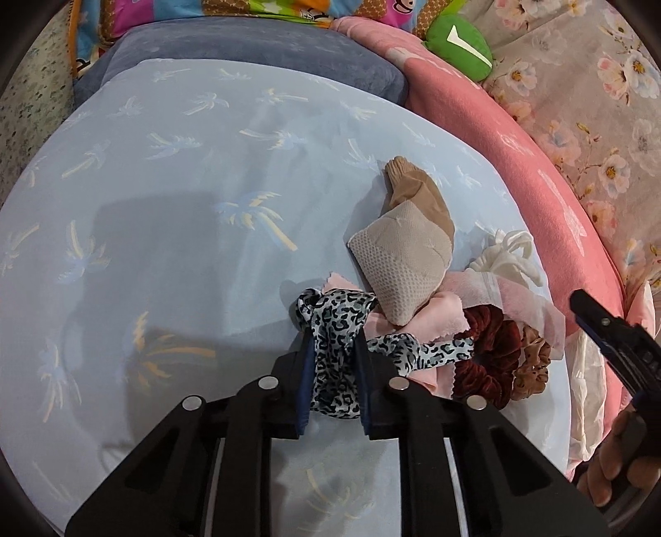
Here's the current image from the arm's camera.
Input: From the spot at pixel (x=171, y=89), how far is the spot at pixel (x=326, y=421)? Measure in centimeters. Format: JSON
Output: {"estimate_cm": 33.4}
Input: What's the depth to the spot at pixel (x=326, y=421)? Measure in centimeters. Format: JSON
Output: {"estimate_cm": 11.1}
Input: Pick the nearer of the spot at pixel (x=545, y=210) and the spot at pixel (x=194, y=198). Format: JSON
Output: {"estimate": "spot at pixel (x=194, y=198)"}
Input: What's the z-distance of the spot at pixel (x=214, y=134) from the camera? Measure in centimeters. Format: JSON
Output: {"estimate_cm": 16.8}
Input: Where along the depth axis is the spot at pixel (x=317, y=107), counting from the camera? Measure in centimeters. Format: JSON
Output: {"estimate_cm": 23.5}
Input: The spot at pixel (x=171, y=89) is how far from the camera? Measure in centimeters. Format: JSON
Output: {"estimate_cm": 18.1}
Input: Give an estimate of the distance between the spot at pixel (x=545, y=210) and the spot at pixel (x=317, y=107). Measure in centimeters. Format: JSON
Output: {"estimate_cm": 44.7}
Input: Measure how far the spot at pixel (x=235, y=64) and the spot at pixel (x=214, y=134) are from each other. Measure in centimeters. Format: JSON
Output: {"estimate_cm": 18.9}
